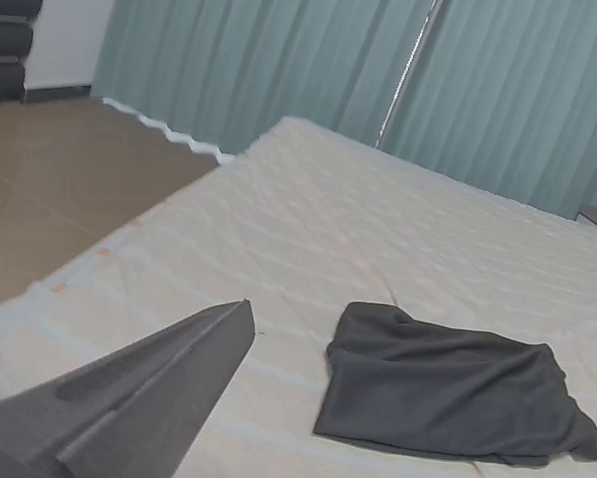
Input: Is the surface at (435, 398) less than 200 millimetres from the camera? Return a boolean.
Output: false
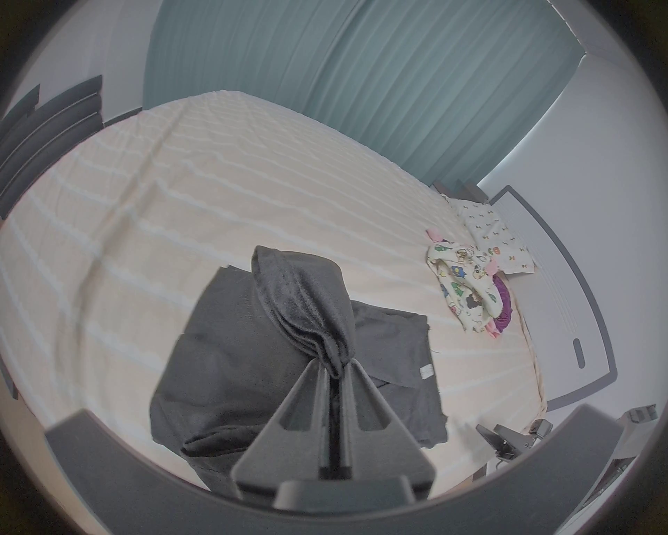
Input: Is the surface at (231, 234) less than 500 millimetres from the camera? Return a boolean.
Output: true
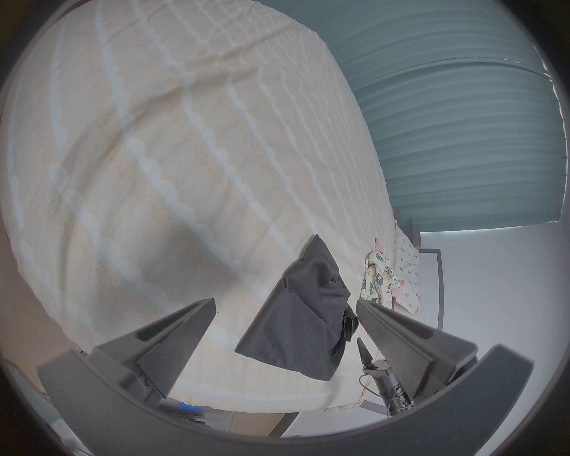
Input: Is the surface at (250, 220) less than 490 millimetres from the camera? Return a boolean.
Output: true
